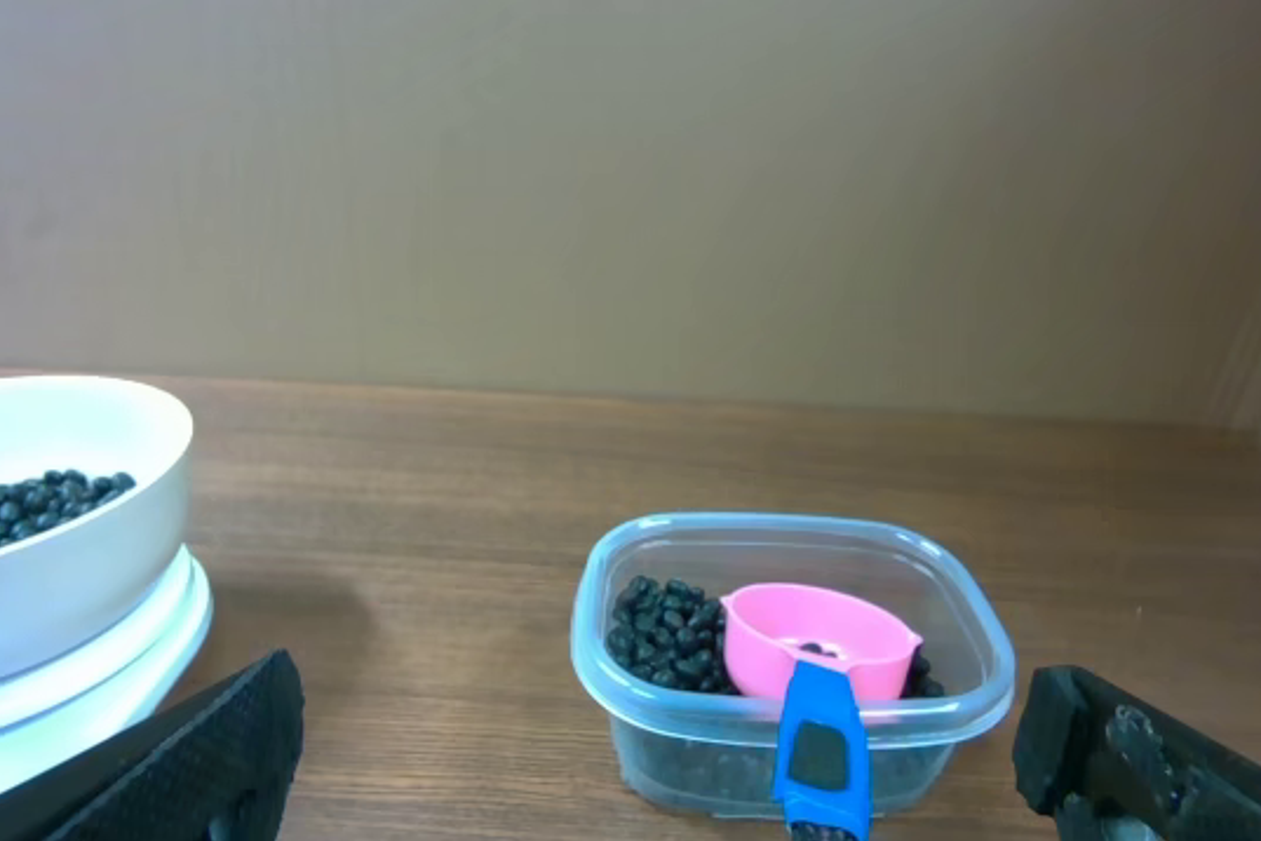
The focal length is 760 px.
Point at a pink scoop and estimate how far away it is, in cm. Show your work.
Location: (787, 619)
Edge pixels: (725, 639), (920, 645)
Span in pixels = sqrt((920 - 725)^2 + (645 - 639)^2) = 195 px
Actual span ≈ 7.6 cm
Depth = focal length * actual span / span in pixels = 760 * 7.6 / 195 = 29.6 cm
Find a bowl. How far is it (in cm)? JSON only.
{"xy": [27, 597], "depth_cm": 25.3}
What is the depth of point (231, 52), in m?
0.521
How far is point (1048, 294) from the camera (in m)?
0.606
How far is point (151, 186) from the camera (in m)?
0.559
